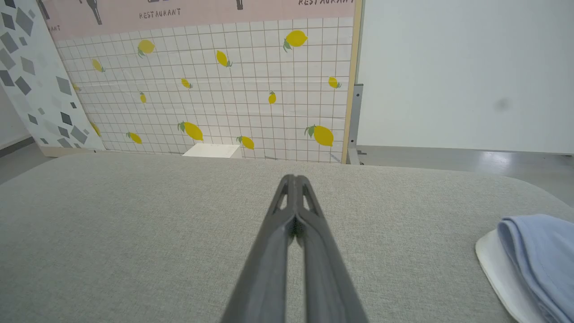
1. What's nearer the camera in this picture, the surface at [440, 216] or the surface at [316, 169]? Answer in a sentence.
The surface at [440, 216] is closest.
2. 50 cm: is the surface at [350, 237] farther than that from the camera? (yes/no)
no
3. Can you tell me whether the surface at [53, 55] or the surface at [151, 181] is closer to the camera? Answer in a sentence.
The surface at [151, 181] sits closer.
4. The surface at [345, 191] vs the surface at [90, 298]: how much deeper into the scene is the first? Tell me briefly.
About 13.3 cm.
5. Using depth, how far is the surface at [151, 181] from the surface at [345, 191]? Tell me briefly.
33.4 cm
